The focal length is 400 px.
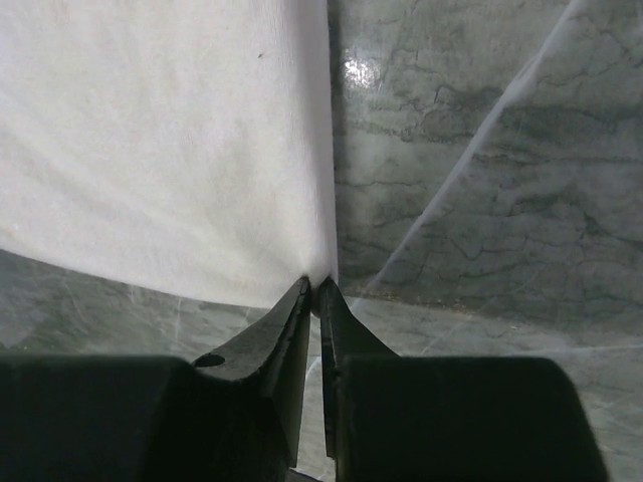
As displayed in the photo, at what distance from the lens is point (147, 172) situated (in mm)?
136

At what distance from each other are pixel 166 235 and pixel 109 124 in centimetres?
4.7

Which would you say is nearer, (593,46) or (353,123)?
(593,46)

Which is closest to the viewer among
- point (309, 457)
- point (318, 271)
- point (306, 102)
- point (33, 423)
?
point (33, 423)

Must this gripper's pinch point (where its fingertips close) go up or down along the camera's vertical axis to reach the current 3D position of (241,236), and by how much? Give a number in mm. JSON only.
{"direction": "up", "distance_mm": 19}

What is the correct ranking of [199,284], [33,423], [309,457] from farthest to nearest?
1. [309,457]
2. [199,284]
3. [33,423]

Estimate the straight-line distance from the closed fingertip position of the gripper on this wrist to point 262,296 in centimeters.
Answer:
2.7

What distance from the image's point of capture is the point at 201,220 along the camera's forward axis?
142mm

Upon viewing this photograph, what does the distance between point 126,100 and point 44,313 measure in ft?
0.815

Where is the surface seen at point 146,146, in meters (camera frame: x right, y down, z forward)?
(-0.060, -0.030, 0.128)

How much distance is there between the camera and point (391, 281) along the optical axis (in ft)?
0.455

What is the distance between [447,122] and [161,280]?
14.4cm

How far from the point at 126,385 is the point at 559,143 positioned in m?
0.096

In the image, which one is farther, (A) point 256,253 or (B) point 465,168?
(A) point 256,253

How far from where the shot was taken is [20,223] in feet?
0.616

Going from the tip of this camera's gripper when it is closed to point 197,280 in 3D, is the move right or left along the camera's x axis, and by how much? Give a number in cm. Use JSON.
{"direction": "left", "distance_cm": 5.2}

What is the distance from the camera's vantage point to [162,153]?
0.127 metres

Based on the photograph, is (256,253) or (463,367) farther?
(256,253)

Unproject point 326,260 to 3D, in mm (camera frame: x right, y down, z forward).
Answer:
(-1, 7, 135)

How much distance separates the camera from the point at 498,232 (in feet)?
0.363

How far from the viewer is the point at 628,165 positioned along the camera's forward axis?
3.44 inches

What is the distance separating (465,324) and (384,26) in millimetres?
101

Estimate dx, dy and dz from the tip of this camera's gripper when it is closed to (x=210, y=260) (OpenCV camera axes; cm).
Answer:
(-4.2, -1.0, 0.9)

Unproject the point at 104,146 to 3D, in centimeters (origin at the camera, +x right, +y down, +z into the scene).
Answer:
(-7.8, -3.2, 13.5)

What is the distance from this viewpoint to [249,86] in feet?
0.329

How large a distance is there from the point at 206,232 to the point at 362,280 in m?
0.060

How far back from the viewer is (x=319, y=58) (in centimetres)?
9.1
